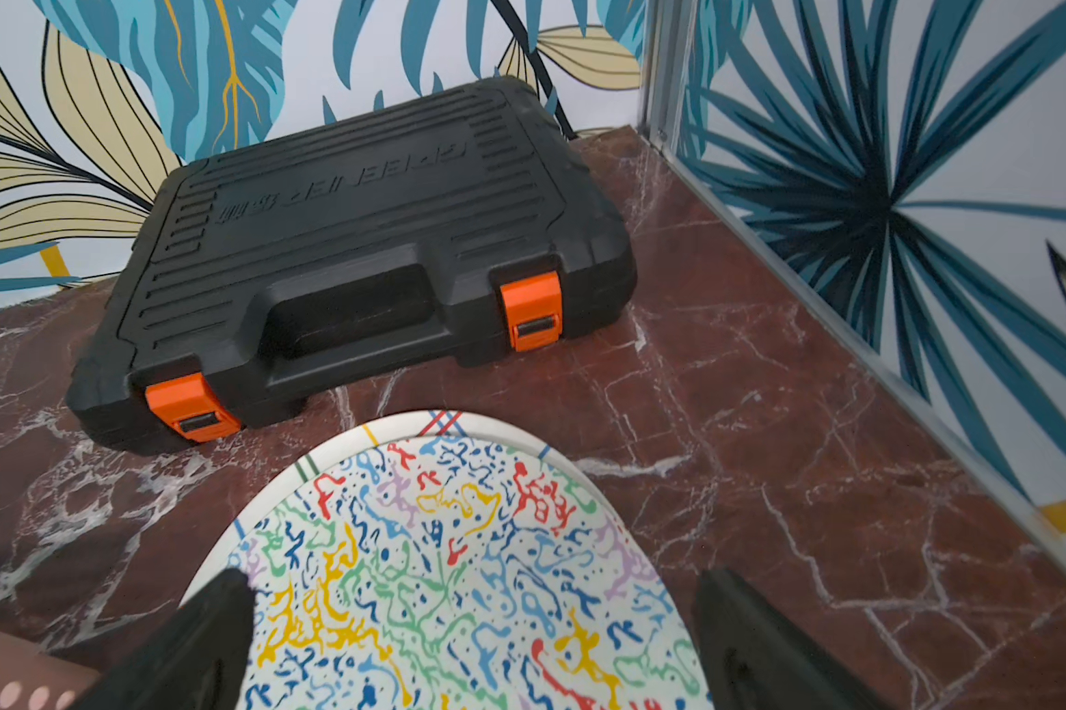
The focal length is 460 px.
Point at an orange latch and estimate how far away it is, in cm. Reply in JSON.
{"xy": [184, 401], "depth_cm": 28.6}
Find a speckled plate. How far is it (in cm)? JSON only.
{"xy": [466, 609], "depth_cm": 23.0}
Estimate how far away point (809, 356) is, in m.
0.292
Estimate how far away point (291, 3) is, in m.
0.405
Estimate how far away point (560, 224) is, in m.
0.293
